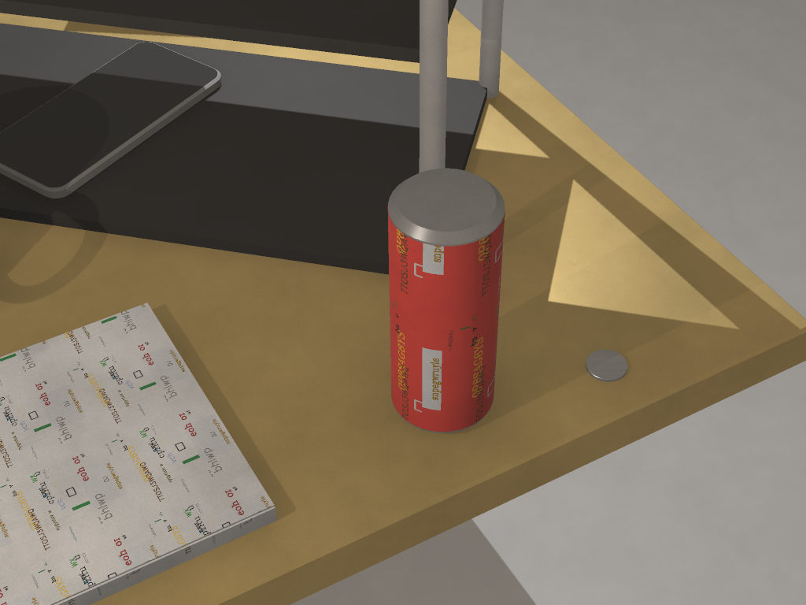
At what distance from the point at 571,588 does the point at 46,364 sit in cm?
86.5

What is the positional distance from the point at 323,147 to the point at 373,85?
74mm

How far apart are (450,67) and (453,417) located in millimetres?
333

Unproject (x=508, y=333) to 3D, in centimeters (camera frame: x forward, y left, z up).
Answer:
(72.2, -5.7, -1.7)

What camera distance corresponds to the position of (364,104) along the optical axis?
86.5 cm

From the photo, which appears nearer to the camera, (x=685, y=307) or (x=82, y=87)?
(x=685, y=307)

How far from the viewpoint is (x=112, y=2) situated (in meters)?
0.682

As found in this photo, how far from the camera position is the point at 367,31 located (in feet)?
2.166

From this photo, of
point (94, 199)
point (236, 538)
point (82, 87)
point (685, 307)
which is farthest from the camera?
point (82, 87)

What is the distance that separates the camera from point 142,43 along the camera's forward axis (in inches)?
35.58

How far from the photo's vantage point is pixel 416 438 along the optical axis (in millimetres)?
669

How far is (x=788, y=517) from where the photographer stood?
4.892 feet

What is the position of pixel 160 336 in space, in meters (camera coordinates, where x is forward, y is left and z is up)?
(0.707, 0.130, -0.018)

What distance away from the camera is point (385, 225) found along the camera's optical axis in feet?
2.547

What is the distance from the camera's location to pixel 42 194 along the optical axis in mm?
799

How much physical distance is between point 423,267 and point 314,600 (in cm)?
89.6

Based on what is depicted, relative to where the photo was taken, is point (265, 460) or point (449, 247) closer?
point (449, 247)

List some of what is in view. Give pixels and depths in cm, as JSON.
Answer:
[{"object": "phone", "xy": [102, 118], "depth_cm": 84.1}]
